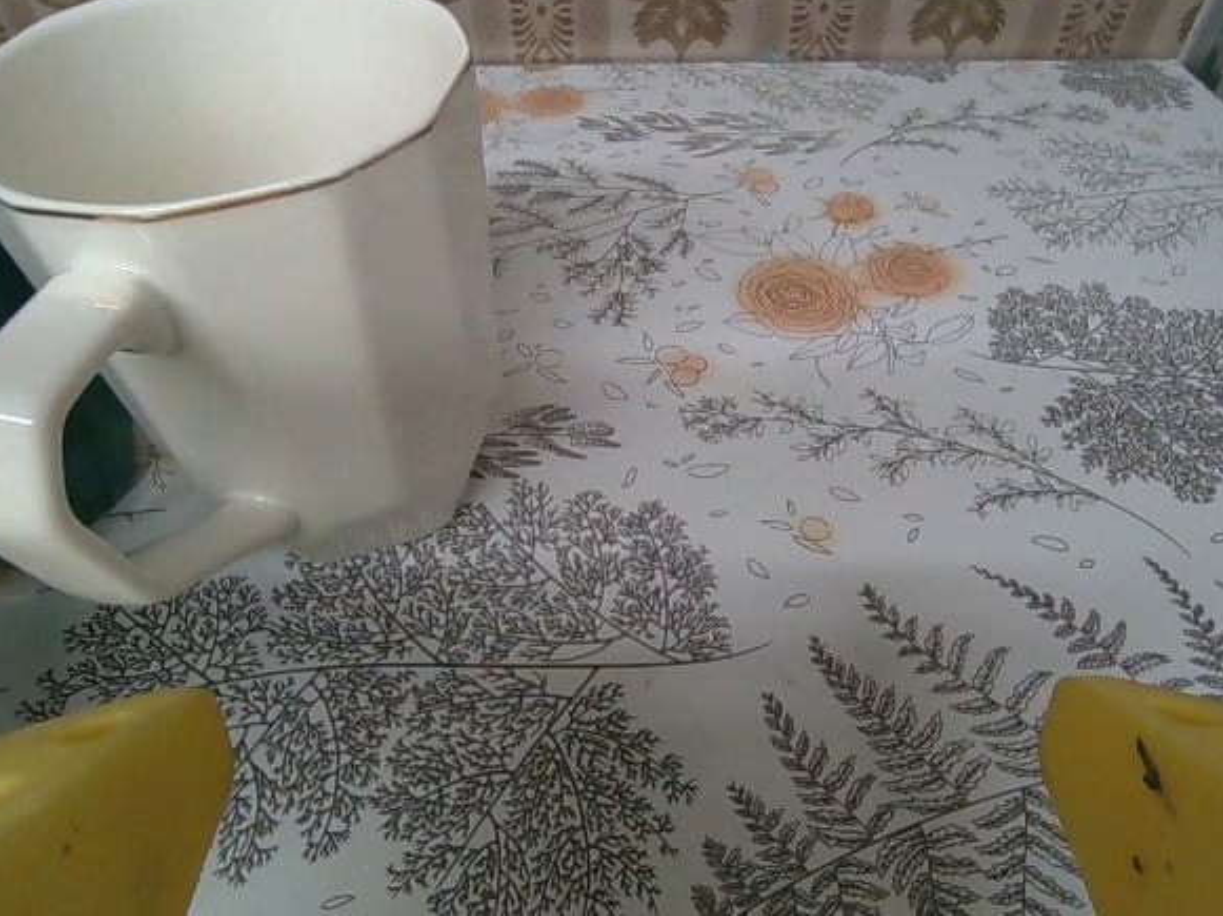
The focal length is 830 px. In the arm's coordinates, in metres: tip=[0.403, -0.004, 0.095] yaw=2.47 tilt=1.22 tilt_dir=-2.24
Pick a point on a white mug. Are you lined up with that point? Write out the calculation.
White mug: at (230, 173)
Where the gripper would land if lowered vertically: (637, 910)
Offset right in the picture: about -0.085 m
Offset up in the picture: about 0.119 m
Picture right, in the arm's axes = (cos(yaw), sin(yaw)) = (cos(2.47), sin(2.47)) = (-0.783, 0.622)
Picture up, in the arm's axes = (-sin(yaw), cos(yaw)) = (-0.622, -0.783)
Move = offset right * picture right + offset up * picture up = -0.085 * (-0.783, 0.622) + 0.119 * (-0.622, -0.783) = (-0.007, -0.146) m
Target = tip + move = (0.403, -0.004) + (-0.007, -0.146) = (0.396, -0.150) m
Distance to move = sqrt((-0.007)^2 + (-0.146)^2) = 0.146 m
Lined up (within 0.02 m)? 0.146 >= 0.02, so no
